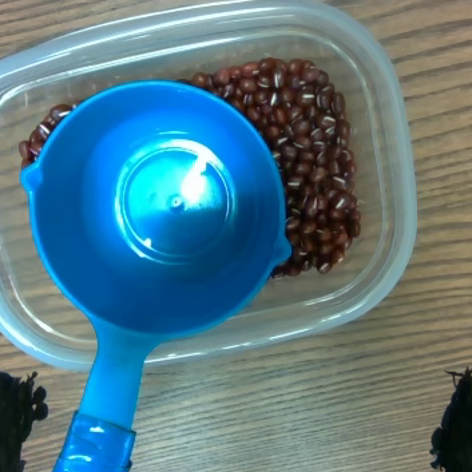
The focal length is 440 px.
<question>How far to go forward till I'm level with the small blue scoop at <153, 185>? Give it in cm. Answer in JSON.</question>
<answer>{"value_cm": 10.2}</answer>
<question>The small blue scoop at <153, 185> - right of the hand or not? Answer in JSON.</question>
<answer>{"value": false}</answer>
